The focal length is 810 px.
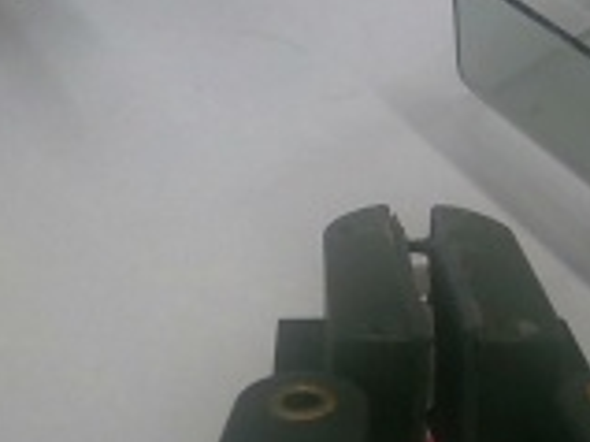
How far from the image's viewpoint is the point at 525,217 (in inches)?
7.34

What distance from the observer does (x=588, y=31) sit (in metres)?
0.218

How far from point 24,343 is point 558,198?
13.1 centimetres

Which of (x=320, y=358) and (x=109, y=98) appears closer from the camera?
(x=320, y=358)

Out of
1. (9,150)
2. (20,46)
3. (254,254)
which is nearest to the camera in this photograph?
(254,254)

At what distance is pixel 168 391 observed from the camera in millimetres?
176

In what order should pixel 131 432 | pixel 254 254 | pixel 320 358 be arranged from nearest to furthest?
pixel 320 358, pixel 131 432, pixel 254 254

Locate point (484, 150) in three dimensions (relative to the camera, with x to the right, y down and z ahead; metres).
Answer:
(0.048, -0.018, 0.202)

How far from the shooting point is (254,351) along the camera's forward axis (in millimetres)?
179

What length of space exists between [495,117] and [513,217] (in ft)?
0.109

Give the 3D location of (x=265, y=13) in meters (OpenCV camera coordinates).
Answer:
(-0.009, -0.063, 0.253)

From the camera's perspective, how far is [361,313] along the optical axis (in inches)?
3.24

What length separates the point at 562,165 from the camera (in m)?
0.194

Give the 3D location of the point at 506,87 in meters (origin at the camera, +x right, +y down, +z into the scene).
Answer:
(0.049, -0.031, 0.187)

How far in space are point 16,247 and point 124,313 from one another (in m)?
0.040

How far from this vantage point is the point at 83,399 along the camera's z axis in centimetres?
18.0

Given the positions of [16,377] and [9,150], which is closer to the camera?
[16,377]

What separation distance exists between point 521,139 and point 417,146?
26mm

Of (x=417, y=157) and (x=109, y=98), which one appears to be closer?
(x=417, y=157)

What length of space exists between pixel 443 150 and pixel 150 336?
3.36 inches

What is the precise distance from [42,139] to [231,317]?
0.290ft

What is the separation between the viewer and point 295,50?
23.9 cm

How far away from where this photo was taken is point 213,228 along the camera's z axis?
20.3 centimetres
